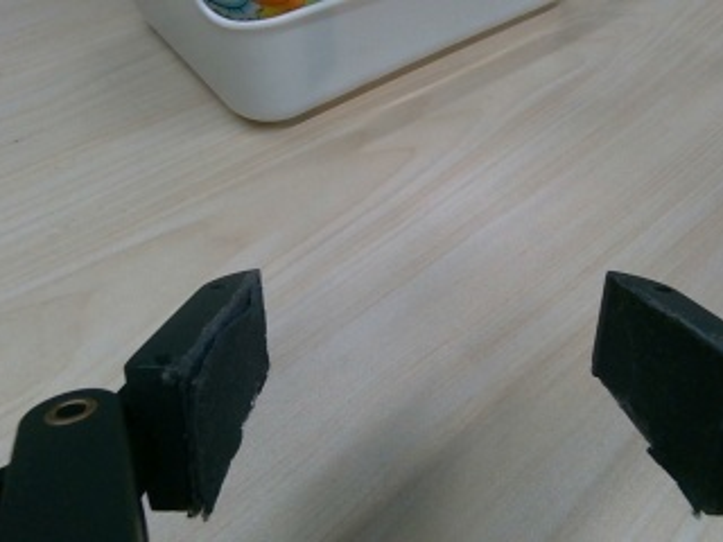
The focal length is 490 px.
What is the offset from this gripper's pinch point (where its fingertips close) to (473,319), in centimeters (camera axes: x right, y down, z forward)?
(2.1, 0.9, 4.8)

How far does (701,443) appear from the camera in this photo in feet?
0.232

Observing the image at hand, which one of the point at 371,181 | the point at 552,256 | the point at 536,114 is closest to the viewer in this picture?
the point at 552,256

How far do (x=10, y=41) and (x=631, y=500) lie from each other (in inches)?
12.87

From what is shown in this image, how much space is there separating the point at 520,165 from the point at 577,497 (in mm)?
127

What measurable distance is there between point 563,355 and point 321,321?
7.8 cm

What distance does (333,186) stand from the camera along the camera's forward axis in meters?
0.195

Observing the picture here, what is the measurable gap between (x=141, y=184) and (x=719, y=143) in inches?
9.70

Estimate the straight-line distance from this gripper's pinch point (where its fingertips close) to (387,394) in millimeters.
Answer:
46

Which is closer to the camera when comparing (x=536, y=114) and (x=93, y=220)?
(x=93, y=220)

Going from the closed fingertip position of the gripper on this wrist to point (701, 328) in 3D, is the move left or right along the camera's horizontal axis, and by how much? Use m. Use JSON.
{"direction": "right", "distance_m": 0.037}

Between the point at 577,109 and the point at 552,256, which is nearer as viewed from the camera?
the point at 552,256

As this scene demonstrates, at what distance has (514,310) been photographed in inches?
6.40

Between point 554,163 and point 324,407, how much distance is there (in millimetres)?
137

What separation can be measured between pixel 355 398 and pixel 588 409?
0.070m

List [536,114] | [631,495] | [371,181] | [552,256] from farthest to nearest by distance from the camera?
1. [536,114]
2. [371,181]
3. [552,256]
4. [631,495]

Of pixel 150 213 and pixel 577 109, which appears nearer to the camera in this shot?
pixel 150 213

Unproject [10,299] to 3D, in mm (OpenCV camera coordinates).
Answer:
(-116, 9, 168)

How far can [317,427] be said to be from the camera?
5.59 inches

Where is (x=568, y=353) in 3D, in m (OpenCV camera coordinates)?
(0.066, 0.026, 0.153)

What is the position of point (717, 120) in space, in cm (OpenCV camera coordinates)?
(16.4, -6.9, 21.6)

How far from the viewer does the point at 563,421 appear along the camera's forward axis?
0.464 feet

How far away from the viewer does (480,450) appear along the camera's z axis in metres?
0.137

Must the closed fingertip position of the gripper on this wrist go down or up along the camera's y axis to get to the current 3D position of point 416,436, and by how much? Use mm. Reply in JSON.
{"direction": "down", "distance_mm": 40}

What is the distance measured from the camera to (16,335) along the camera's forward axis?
160 millimetres

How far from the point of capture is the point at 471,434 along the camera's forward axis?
140 millimetres

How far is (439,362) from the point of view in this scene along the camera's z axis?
15.3 cm
